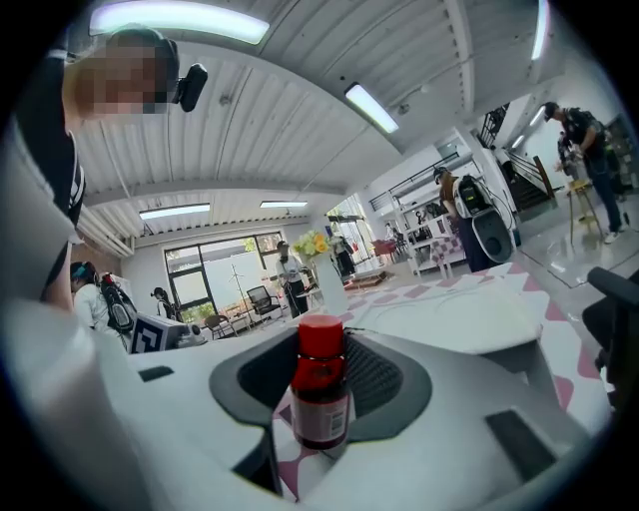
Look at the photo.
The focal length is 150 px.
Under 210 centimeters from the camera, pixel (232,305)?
No

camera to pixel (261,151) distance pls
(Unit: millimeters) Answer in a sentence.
The camera sees pixel (261,151) at a depth of 2050 millimeters.

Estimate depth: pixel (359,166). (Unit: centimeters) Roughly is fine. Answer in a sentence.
In this image, the depth of pixel (359,166) is roughly 337 centimeters.

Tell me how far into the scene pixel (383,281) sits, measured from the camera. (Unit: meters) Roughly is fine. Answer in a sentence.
The camera sees pixel (383,281) at a depth of 3.69 meters.

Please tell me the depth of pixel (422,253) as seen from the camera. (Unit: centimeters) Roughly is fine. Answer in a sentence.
The z-distance from the camera to pixel (422,253) is 353 centimeters.

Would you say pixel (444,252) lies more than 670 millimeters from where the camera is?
Yes

